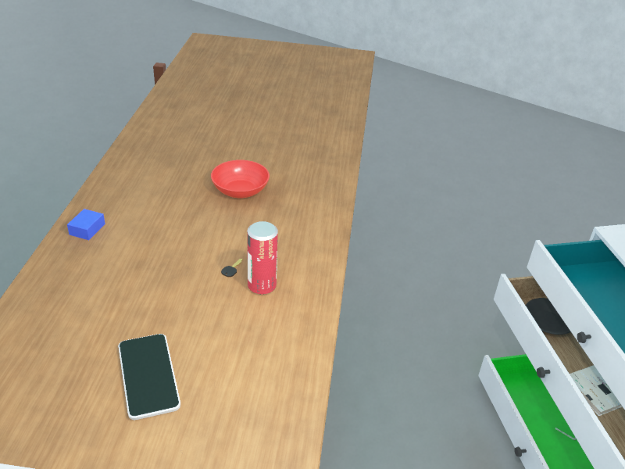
<question>Can you see whether the bowl @ (x=240, y=178) or pixel (x=479, y=428) is farther from the camera?</question>
<answer>pixel (x=479, y=428)</answer>
<question>Can you see whether the phone @ (x=148, y=377) or the key @ (x=230, y=270) is farther from the camera?</question>
<answer>the key</answer>
<question>Can you see whether the can @ (x=262, y=257) or pixel (x=400, y=463) is farther from the camera?</question>
<answer>pixel (x=400, y=463)</answer>
